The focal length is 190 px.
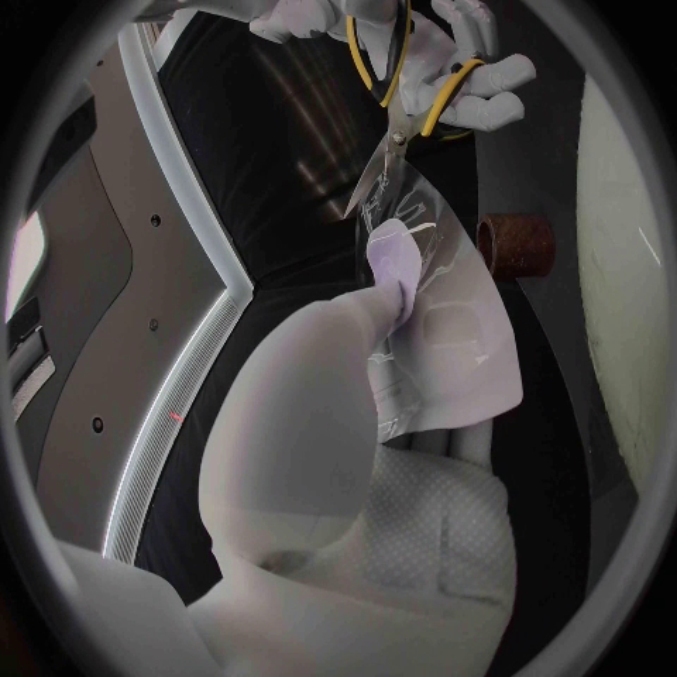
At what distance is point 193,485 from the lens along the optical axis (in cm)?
65.3

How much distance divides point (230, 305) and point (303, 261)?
2.003 feet

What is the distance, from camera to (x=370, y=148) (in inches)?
30.17

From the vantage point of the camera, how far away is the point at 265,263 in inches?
52.63

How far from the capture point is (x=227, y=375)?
1010mm

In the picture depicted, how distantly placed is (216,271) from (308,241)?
0.69 m

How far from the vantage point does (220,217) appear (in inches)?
44.67

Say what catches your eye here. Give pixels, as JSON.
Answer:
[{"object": "packet", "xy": [437, 325]}, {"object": "scissors", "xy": [397, 102]}]

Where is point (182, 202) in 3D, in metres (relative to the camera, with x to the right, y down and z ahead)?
(-1.035, -0.717, 0.890)

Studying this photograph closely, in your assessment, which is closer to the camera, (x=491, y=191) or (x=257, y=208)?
(x=491, y=191)

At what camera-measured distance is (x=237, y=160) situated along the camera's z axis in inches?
34.62

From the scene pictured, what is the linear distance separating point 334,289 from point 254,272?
79.8 cm

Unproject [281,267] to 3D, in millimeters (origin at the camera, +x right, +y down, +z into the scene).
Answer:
(-428, -418, 1336)

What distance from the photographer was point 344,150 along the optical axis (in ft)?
2.63

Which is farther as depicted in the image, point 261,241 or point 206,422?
point 261,241

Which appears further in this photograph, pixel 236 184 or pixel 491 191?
pixel 236 184

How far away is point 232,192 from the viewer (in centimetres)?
102.0

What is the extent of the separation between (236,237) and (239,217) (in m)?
0.14
